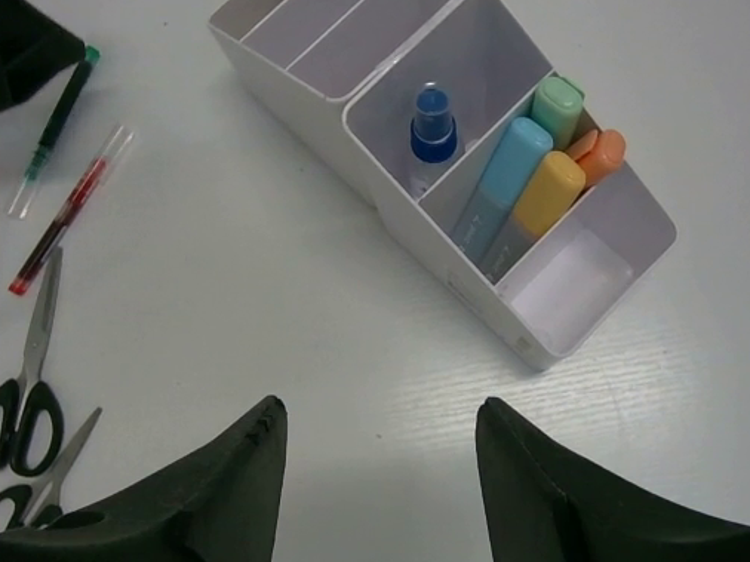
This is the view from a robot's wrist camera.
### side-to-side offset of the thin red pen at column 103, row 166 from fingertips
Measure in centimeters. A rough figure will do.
left: 20 cm

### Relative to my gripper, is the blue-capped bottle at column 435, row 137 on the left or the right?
right

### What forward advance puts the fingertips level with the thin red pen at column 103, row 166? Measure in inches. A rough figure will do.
about 11 in

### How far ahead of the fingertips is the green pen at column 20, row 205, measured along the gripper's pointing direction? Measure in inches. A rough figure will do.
about 10 in

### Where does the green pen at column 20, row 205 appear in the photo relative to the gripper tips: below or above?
above

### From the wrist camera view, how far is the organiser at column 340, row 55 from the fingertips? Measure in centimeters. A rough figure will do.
about 22 cm

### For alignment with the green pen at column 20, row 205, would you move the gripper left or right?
left

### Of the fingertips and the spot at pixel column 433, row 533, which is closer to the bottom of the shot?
the spot at pixel column 433, row 533

